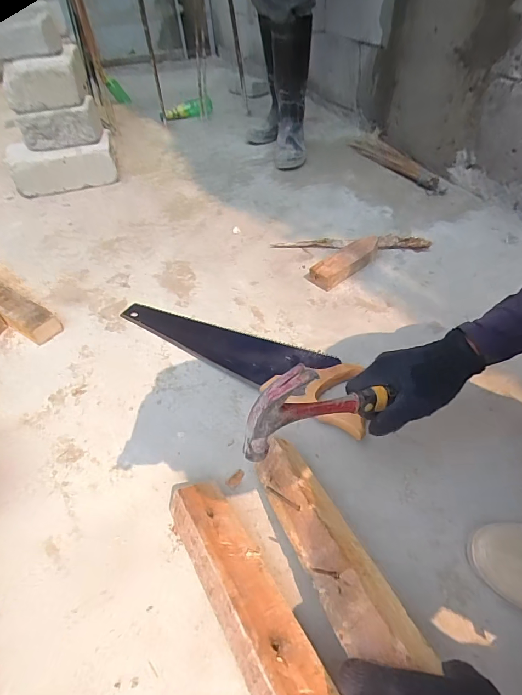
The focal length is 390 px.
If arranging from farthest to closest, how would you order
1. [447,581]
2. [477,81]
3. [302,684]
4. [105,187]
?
[105,187] → [477,81] → [447,581] → [302,684]

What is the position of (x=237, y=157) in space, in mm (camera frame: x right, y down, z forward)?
(-82, -673, 1401)

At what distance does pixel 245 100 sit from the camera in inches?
73.91

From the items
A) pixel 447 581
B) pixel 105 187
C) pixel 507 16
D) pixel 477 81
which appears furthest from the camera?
pixel 105 187

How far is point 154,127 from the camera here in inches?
68.40

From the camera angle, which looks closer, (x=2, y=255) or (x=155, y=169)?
(x=2, y=255)

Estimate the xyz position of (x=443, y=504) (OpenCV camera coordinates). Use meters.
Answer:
(0.233, 0.200, 0.482)

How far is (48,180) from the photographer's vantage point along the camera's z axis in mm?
1257

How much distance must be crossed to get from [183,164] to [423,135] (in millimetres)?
780

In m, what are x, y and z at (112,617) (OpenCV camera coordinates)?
(-0.164, 0.299, 0.417)

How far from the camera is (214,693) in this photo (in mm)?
363

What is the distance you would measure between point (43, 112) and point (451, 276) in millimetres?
1232

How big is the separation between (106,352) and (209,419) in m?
0.266

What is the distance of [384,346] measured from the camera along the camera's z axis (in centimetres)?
68.9

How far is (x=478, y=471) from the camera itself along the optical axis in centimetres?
51.4

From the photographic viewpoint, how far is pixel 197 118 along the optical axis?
1785 mm

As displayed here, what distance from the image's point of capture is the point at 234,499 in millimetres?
498

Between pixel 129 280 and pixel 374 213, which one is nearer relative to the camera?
pixel 129 280

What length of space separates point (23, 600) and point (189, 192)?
3.541ft

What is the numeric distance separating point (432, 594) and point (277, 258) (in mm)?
704

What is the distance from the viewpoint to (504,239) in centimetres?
89.1

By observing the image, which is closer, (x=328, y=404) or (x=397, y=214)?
(x=328, y=404)

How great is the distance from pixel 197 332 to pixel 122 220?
578 millimetres
